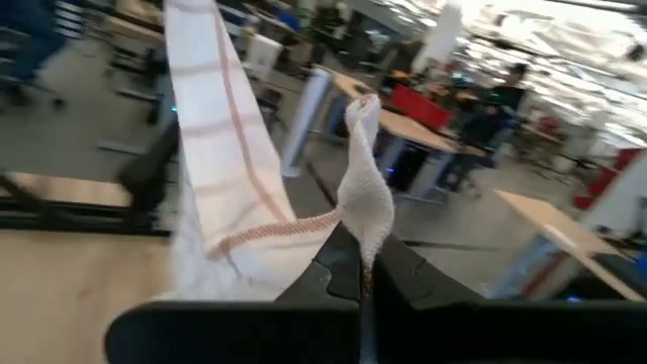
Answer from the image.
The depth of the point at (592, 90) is 465.3cm.
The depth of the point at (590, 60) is 458.5cm.
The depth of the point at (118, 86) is 286.2cm.
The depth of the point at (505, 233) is 393.2cm.
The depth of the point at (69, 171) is 182.5cm.
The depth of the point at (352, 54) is 516.9cm.
